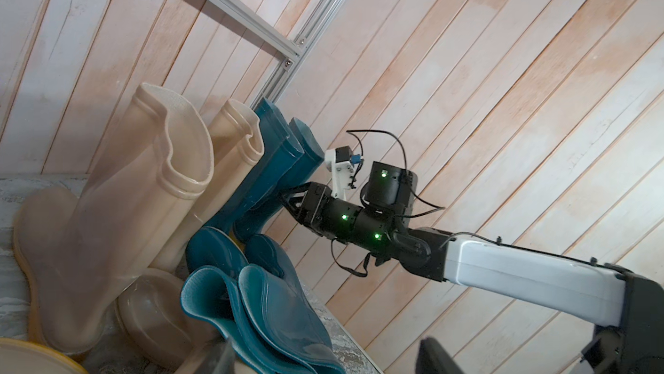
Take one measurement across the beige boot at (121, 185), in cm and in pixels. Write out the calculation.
Real size ≈ 27.0 cm
Edge pixels: (30, 314), (183, 98)
Size in the image = √((183 - 30)² + (314 - 98)²) = 265 px
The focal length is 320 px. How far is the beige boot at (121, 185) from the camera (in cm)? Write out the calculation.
Distance = focal length × real size / size in the image = 320 × 27.0 / 265 = 32.6 cm
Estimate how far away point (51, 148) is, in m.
0.508
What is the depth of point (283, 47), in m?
0.717
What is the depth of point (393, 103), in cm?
74.2
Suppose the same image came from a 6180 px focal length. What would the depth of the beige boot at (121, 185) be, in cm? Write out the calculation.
Distance = focal length × real size / size in the image = 6180 × 27.0 / 265 = 629.7 cm
